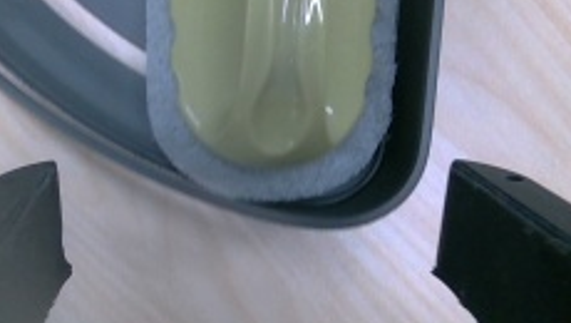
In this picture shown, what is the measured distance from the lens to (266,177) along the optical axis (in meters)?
0.173

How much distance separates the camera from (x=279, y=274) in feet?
0.671

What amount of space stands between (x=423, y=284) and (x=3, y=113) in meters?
0.169

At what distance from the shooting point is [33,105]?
0.607 feet

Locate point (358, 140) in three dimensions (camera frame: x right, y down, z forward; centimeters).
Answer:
(2.2, -0.7, 17.8)

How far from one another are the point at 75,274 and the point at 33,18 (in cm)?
9.6

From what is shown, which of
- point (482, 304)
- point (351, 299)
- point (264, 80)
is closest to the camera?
point (482, 304)

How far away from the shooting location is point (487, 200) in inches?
3.61

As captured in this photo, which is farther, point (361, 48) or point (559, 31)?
point (559, 31)

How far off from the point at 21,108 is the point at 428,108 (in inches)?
5.50

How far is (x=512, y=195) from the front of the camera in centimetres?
8.9

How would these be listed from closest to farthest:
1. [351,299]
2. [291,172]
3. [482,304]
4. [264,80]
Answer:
[482,304] < [264,80] < [291,172] < [351,299]

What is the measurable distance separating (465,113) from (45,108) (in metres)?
0.154

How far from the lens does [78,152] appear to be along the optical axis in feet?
0.624

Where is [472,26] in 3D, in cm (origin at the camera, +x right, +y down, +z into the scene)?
(6.7, -4.9, 20.8)

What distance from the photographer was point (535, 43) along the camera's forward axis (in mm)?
212

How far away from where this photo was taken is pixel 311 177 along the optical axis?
0.579 feet

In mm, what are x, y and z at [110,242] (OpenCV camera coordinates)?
(-65, 30, 194)

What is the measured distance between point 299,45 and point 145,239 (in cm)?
9.4

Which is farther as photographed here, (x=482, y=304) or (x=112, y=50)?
(x=112, y=50)

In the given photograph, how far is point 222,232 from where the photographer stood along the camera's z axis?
20.0 centimetres

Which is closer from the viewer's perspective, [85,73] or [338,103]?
[338,103]
